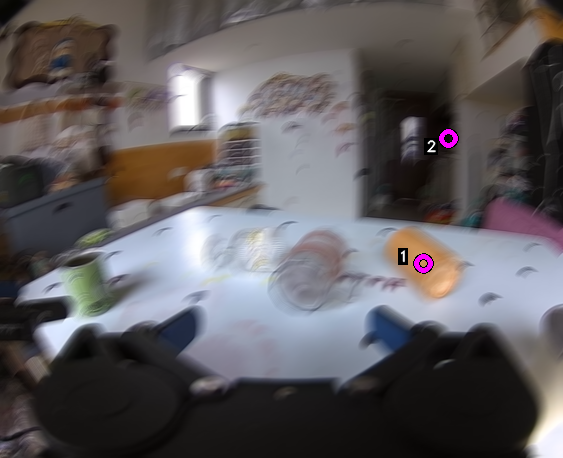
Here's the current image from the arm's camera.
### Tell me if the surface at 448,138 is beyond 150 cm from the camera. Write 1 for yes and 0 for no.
1

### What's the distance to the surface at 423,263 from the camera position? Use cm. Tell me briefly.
Roughly 31.3 cm from the viewpoint.

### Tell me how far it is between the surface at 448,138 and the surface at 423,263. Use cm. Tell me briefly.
Approximately 417.0 cm.

